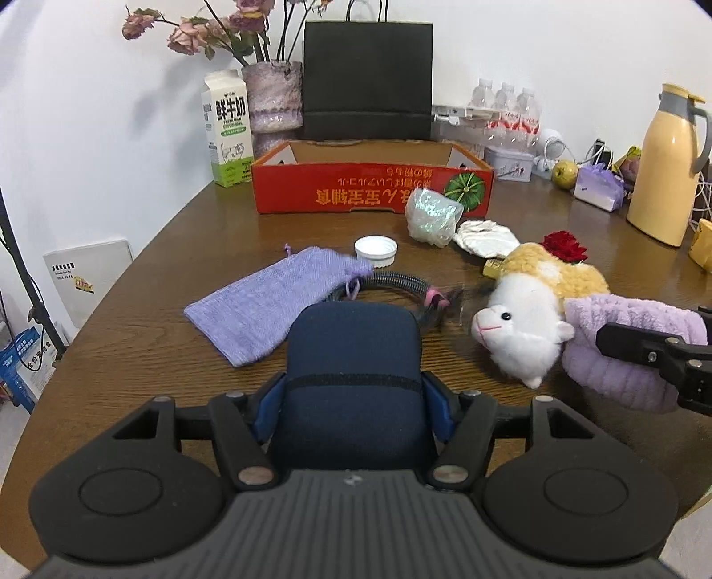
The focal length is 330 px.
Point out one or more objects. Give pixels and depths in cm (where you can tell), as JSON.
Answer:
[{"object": "milk carton", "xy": [227, 134], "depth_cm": 52.8}, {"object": "red cardboard box", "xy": [372, 183], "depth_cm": 40.6}, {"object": "purple drawstring pouch", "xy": [276, 303], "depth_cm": 25.4}, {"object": "grey braided cord", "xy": [397, 280]}, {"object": "dark blue padded case", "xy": [354, 356], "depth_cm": 14.0}]

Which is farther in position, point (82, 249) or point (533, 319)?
point (82, 249)

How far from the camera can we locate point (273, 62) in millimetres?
487

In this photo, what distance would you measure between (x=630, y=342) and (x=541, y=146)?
0.74 metres

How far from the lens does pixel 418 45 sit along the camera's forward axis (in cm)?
48.8

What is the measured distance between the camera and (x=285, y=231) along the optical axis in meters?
0.39

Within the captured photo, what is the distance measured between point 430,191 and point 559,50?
72.7 cm

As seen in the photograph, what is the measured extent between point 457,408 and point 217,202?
0.51 m

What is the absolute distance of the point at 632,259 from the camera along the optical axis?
34.9cm

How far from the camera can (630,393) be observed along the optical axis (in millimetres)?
131

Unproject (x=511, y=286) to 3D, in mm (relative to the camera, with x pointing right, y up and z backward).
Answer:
(103, 7, -201)

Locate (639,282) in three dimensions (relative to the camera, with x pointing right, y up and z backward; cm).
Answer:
(35.5, 1.9, -30.0)

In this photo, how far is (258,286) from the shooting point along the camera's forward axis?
0.27 m

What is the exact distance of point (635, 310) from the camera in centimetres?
13.9

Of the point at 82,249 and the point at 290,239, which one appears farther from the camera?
the point at 82,249

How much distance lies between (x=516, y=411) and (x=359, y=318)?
8.9 cm

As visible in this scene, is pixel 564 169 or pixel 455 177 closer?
pixel 455 177

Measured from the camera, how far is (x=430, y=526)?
0.151 ft
